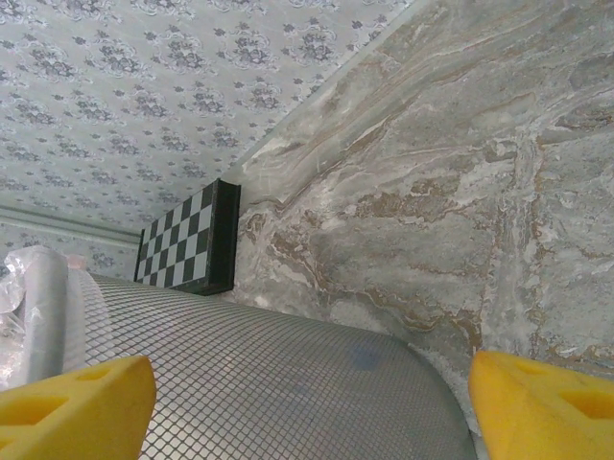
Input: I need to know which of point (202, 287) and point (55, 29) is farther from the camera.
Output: Point (202, 287)
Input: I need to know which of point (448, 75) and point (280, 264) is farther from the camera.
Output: Point (280, 264)
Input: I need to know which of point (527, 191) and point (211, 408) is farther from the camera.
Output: Point (527, 191)
